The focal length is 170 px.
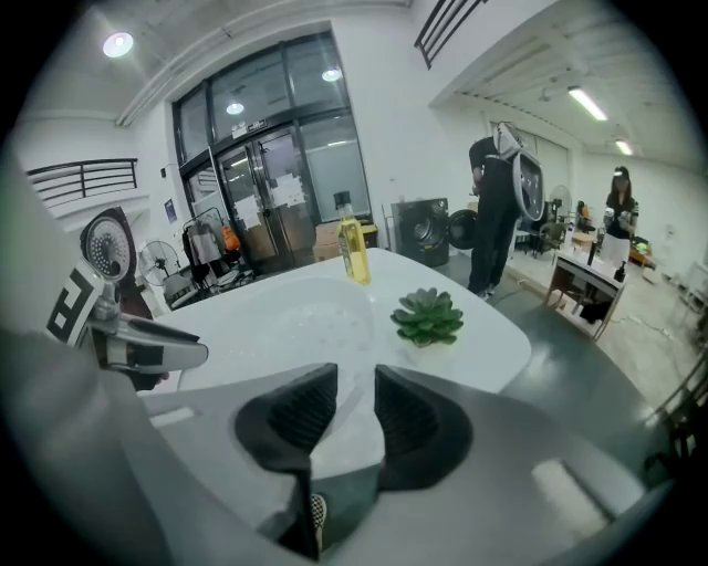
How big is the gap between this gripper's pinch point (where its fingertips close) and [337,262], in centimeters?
48.5

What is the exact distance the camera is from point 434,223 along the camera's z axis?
1.839m

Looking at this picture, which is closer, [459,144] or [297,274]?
[297,274]

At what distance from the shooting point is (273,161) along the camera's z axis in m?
2.261

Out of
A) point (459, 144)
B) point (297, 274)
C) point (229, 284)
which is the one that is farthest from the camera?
point (229, 284)

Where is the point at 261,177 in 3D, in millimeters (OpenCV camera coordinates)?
(-1618, -1826, 2350)

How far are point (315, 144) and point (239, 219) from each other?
191.7cm

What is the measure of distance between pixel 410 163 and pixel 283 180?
2.074 meters

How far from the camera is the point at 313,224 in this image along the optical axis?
279.2 centimetres

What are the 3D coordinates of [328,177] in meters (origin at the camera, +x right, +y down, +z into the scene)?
(-0.466, -1.765, 2.472)

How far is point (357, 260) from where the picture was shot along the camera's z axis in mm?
349

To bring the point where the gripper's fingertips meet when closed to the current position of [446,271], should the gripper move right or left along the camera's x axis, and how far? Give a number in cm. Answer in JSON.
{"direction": "right", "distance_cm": 111.5}

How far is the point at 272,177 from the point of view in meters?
2.382

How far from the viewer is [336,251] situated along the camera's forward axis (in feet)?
7.072

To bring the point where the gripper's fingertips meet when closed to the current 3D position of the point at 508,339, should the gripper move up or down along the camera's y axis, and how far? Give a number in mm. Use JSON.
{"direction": "down", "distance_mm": 31}

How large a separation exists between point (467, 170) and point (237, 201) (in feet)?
13.278

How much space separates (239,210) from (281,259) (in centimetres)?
123.0

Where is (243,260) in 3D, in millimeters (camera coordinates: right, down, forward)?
(-2235, -468, 2946)

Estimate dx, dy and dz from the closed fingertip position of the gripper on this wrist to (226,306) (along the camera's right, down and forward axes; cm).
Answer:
(-40.8, 2.0, 34.5)

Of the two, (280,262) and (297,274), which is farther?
(280,262)

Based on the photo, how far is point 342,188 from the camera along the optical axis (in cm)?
257.1

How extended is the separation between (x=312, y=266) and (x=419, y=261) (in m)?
1.743

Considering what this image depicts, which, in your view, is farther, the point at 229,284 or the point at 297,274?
the point at 229,284

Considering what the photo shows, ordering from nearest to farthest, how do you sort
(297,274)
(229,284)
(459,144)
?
1. (297,274)
2. (459,144)
3. (229,284)

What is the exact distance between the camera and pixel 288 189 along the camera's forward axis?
2501mm

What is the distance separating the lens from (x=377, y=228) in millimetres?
2626

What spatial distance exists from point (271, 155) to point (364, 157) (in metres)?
1.558
